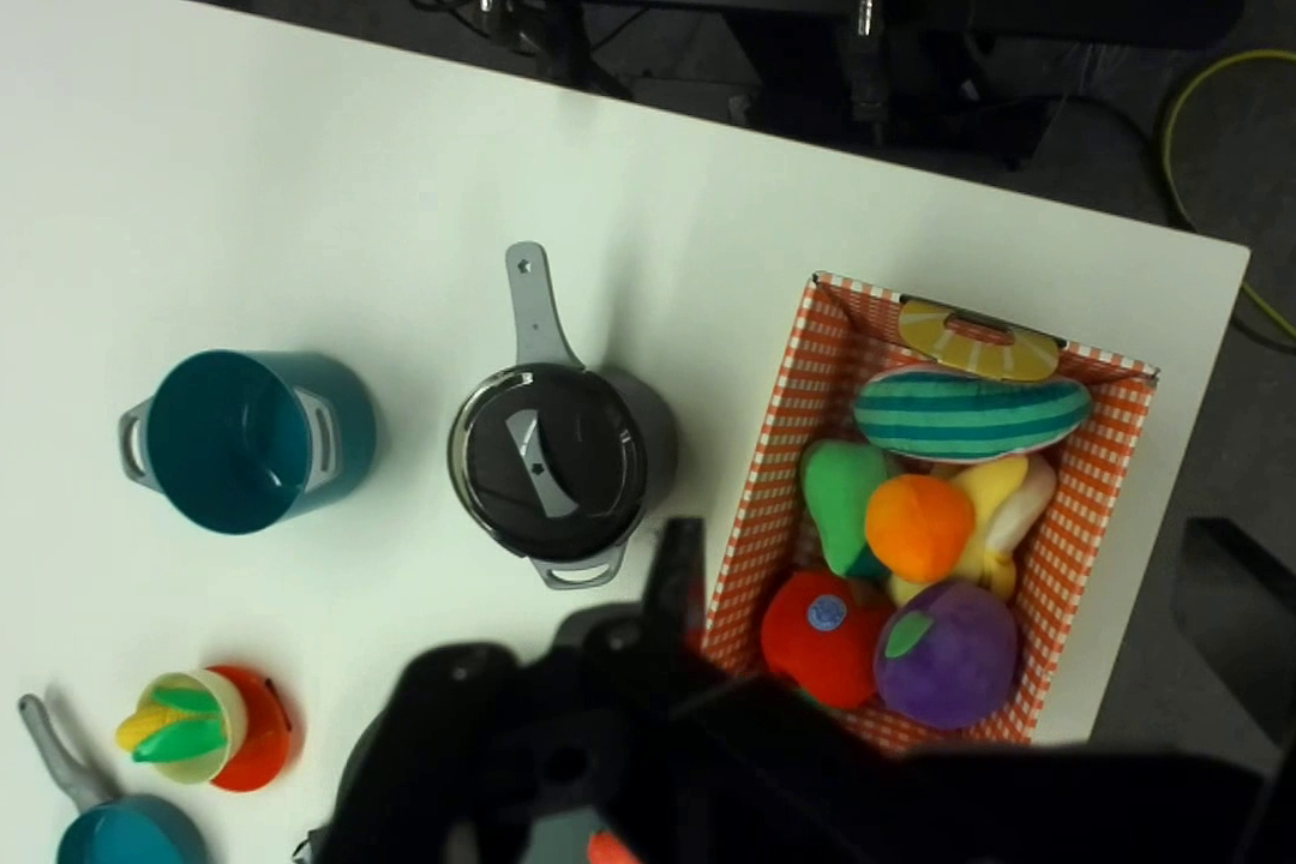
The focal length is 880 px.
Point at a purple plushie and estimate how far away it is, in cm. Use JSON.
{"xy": [948, 643], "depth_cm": 43.9}
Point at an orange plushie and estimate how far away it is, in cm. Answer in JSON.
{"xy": [922, 517], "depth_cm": 45.2}
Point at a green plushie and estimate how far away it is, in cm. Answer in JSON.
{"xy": [846, 469], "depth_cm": 49.2}
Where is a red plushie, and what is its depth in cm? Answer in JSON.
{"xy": [820, 628], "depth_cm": 49.5}
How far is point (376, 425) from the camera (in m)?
0.61
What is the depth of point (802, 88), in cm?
127.3
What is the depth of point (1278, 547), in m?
1.27
